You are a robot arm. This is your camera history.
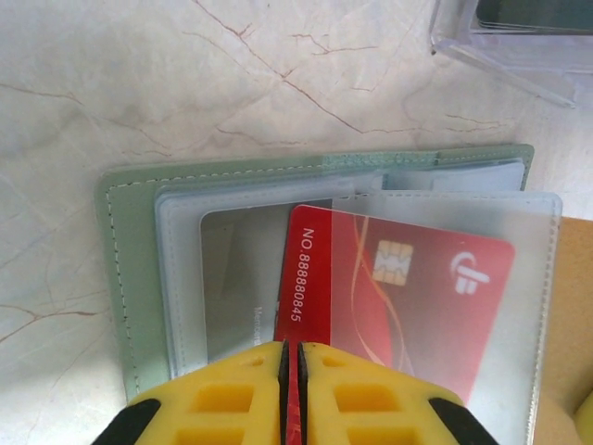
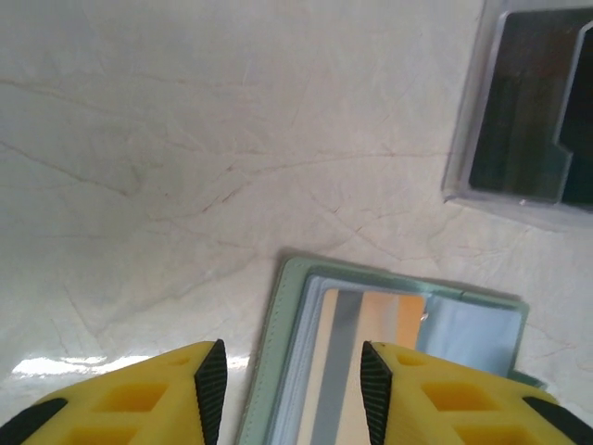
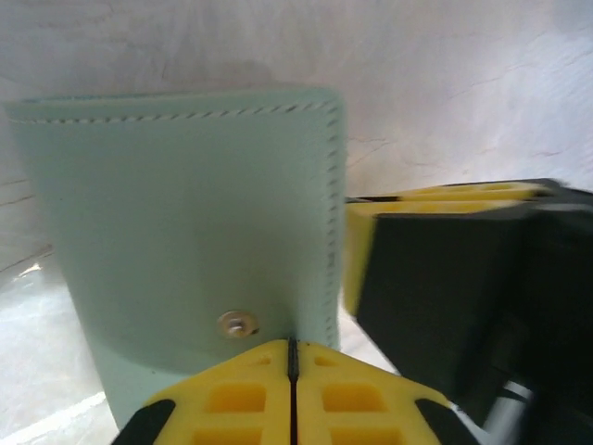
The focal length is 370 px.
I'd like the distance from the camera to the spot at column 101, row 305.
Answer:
0.102 meters.
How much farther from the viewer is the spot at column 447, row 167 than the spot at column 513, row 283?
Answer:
0.105 meters.
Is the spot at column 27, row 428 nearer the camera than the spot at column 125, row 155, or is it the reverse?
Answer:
The spot at column 125, row 155.
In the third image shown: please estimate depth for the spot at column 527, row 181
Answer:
0.125 meters.
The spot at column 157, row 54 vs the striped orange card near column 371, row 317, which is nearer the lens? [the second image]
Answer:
The spot at column 157, row 54.
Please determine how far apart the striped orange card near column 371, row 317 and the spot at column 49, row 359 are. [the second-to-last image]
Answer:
0.128 meters.
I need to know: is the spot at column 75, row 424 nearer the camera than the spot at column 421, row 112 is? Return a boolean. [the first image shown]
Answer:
True
